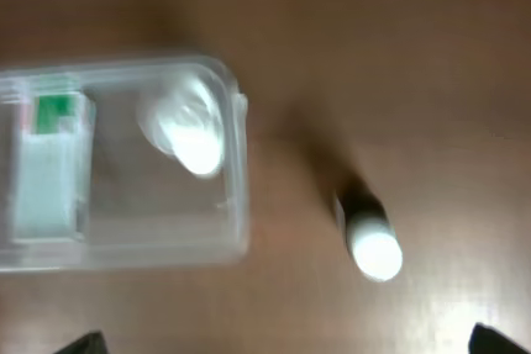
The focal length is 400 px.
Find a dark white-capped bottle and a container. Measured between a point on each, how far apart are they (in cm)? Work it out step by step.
Dark white-capped bottle: at (366, 237), depth ≈ 25.3 cm
Container: at (241, 172), depth ≈ 35.7 cm
Gap in the image plane ≈ 10.0 cm
Depth gap = 35.7 - 25.3 = 10.4 cm
Distance = sqrt(gap in the image plane^2 + depth gap^2) = sqrt(10.0^2 + 10.4^2) = 14.4 cm
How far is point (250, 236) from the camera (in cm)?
37.2
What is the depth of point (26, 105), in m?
0.32
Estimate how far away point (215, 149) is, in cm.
24.9
